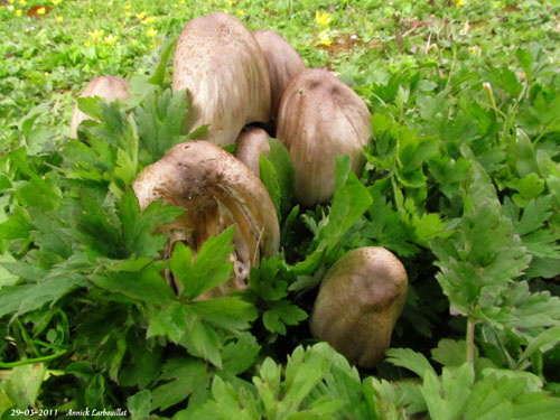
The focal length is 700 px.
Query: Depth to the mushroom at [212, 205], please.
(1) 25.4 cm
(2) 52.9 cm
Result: 1
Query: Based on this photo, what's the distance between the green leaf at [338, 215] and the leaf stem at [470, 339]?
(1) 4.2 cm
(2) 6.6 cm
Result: 2
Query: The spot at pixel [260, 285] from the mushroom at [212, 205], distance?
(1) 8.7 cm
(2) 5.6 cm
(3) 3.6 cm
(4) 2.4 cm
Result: 3
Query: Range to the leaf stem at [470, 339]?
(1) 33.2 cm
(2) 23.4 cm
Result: 2
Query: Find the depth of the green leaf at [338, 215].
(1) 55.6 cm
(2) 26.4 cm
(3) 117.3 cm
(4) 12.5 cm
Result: 2
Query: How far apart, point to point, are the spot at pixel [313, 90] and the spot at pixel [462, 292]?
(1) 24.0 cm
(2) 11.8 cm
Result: 2
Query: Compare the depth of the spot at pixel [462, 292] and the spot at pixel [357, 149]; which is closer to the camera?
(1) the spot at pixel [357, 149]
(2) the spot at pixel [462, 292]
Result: 2
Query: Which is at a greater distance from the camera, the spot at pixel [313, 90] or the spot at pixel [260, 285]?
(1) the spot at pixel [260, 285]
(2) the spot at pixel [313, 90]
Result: 2
